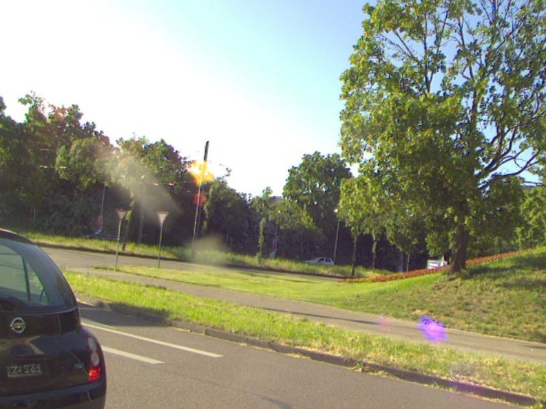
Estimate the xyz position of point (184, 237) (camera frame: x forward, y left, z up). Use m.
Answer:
(79.82, 10.40, -3.77)

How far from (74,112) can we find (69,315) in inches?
3106

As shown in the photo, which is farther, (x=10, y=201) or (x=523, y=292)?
(x=10, y=201)

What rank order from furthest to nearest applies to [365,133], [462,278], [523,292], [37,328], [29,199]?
[29,199] > [462,278] > [365,133] > [523,292] > [37,328]

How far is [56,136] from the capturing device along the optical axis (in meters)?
75.3

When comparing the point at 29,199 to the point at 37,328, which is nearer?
the point at 37,328

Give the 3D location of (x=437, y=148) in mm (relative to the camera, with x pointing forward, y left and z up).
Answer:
(22043, -5326, 1717)

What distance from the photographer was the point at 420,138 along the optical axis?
775 inches

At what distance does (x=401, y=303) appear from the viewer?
73.9 feet

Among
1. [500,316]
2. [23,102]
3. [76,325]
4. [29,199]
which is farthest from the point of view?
[23,102]

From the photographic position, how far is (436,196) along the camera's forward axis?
71.4 ft

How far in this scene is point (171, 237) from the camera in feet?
258

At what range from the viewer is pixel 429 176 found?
22.2 m

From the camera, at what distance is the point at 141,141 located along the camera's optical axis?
156 ft

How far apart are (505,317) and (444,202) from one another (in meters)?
4.96

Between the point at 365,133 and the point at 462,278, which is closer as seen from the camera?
the point at 365,133

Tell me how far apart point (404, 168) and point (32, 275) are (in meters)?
19.1

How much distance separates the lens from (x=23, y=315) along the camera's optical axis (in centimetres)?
392

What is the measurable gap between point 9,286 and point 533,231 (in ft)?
167

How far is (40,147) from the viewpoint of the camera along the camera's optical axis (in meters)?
76.1

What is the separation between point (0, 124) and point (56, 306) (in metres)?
81.9

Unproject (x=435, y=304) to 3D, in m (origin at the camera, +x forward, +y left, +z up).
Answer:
(21.06, -5.11, -3.05)

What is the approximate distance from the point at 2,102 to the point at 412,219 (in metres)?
52.7
